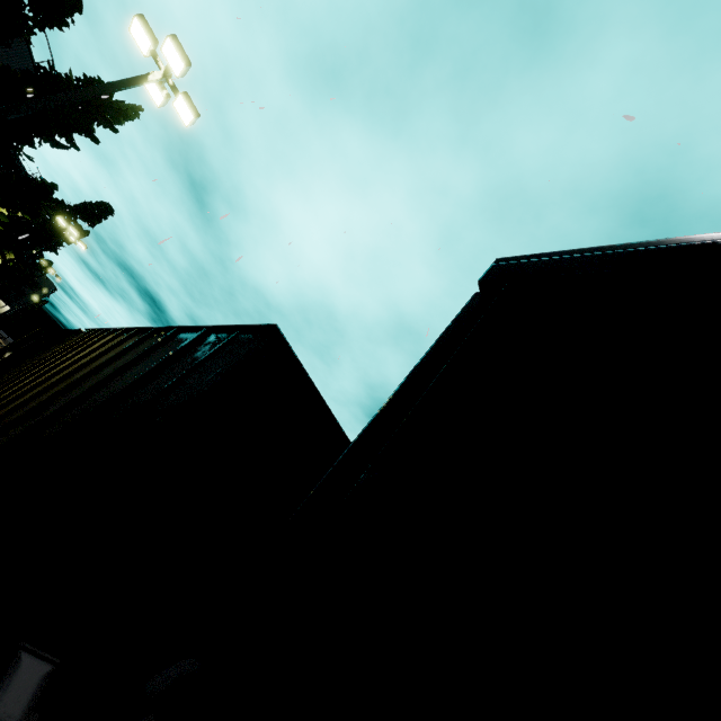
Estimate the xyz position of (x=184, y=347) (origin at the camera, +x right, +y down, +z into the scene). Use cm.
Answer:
(-207, -15, 423)

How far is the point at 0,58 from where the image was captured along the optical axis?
67.6ft

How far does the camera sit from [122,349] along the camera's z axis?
19.0 ft

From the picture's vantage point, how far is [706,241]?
60.4 inches

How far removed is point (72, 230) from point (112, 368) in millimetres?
27831

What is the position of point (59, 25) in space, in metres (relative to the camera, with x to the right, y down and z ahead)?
(-11.27, -12.54, 13.48)

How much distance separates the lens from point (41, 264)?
64.8 metres

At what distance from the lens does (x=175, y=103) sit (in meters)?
10.4

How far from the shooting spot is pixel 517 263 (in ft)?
6.82

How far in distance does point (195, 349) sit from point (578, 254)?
12.6ft

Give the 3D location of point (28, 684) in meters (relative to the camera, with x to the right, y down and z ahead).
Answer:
(-1.94, 1.90, 2.11)

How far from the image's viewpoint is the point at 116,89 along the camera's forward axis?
9258 millimetres

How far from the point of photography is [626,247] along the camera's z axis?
175 centimetres

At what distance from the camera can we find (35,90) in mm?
16344
